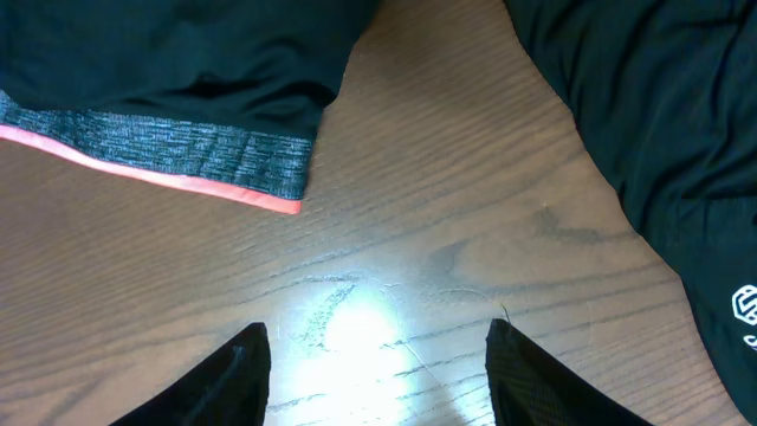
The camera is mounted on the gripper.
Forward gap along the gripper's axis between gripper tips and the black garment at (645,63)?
0.167 m.
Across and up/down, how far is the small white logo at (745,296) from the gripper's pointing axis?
Right by 0.221 m, then down by 0.070 m.
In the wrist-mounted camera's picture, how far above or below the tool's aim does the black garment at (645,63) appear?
Up by 0.058 m.
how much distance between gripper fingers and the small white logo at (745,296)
0.259 m.
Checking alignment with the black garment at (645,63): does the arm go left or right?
Right.
